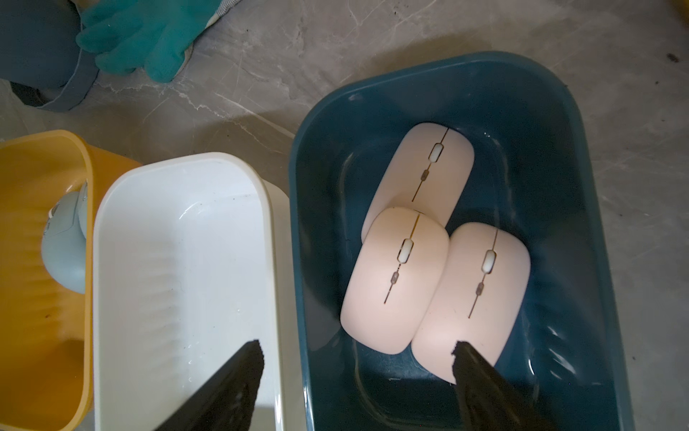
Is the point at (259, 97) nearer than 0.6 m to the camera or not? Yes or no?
Yes.
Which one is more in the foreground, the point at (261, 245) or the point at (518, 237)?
The point at (518, 237).
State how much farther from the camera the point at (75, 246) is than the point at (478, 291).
~0.088 m.
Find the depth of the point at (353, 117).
~0.174 m.
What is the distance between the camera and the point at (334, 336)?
~0.184 m.
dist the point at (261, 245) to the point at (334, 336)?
~0.106 m.
